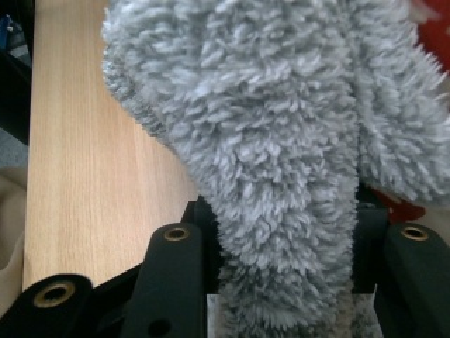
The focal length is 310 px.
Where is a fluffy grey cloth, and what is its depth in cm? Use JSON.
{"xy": [280, 88], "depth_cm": 6.1}
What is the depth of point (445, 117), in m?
0.067
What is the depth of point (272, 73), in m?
0.060
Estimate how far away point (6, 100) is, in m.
0.290
